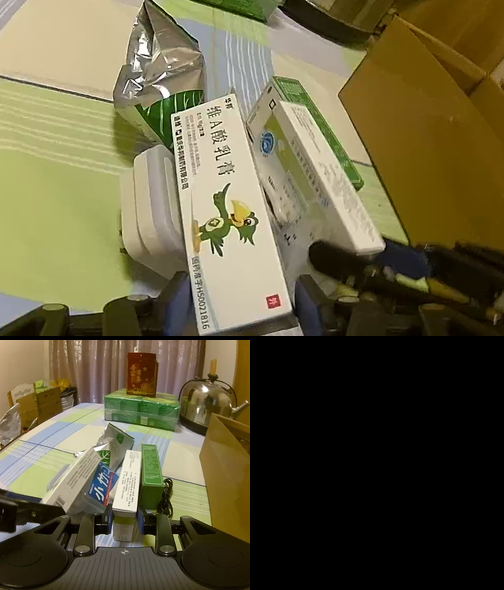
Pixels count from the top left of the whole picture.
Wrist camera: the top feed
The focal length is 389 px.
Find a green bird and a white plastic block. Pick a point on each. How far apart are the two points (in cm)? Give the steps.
Green bird: pixel (228, 215), depth: about 15.8 cm
White plastic block: pixel (148, 215), depth: about 17.7 cm
Gap across the image: about 3.8 cm
Depth gap = 17.7 - 15.8 = 1.9 cm
Distance = sqrt(gap across the image^2 + depth gap^2) = sqrt(3.8^2 + 1.9^2) = 4.2 cm
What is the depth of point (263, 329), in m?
0.135
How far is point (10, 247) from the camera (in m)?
0.184
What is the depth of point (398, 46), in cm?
37.8
